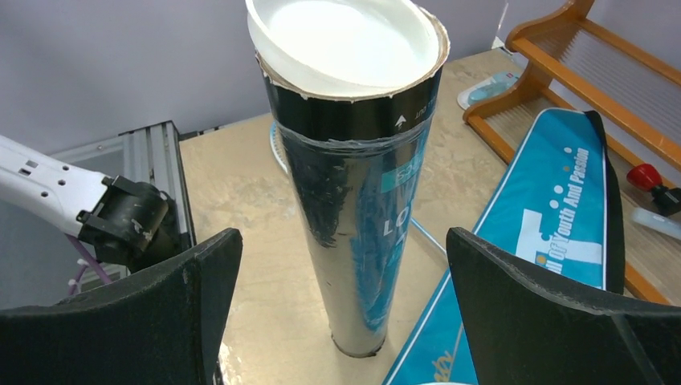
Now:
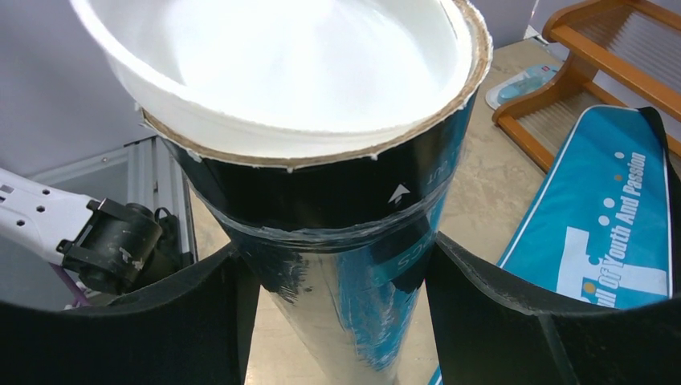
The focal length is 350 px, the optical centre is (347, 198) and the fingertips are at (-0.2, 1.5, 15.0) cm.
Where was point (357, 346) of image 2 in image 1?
[365, 258]
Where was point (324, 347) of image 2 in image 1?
[340, 263]
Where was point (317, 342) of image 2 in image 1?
[335, 257]
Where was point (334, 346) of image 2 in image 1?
[349, 260]
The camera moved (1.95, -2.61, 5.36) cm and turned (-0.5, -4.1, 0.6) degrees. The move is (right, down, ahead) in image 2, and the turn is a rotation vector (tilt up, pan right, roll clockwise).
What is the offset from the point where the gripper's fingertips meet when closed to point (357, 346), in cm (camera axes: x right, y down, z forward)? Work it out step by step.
In image 1: (365, 258)
Lens distortion: small
Corrected for the turn = (365, 258) rotated by (0.5, 4.1, -0.6) degrees = (391, 255)
Disparity in y = 255 - 346 = -91 px
Pixels from centre = 255 - 198 = 57 px
Depth = (focal length * move down - pixels from centre * move ahead) / disparity = (350 * (-2.61) - 57 * 5.36) / (-91) = (-913.5 - 305.52) / (-91) = -1219.02 / (-91) = 13.4 cm
Right of the camera = (x - centre x) * depth / focal length = (357 - 347) * 13.4 / 350 = 0.4 cm
Down from the camera = (y - centre y) * depth / focal length = (346 - 198) * 13.4 / 350 = 5.7 cm
From the fingertips = (right, down, depth) - fingertips = (0.4, 5.7, 13.4) - (-0.2, 1.5, 15.0) = (0.6, 4.2, -1.6) cm
Between the fingers? maybe
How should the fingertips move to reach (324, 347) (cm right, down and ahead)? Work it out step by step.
In image 1: (340, 263)
Lens distortion: small
Corrected for the turn = (340, 263) rotated by (0.5, 4.1, -0.6) degrees = (366, 260)
Disparity in y = 260 - 347 = -87 px
Pixels from centre = 260 - 198 = 62 px
Depth = (focal length * move down - pixels from centre * move ahead) / disparity = (350 * (-2.61) - 62 * 5.36) / (-87) = (-913.5 - 332.32) / (-87) = -1245.82 / (-87) = 14.3 cm
Right of the camera = (x - centre x) * depth / focal length = (324 - 347) * 14.3 / 350 = -0.9 cm
Down from the camera = (y - centre y) * depth / focal length = (347 - 198) * 14.3 / 350 = 6.1 cm
From the fingertips = (right, down, depth) - fingertips = (-0.9, 6.1, 14.3) - (-0.2, 1.5, 15.0) = (-0.7, 4.6, -0.7) cm
Between the fingers? no
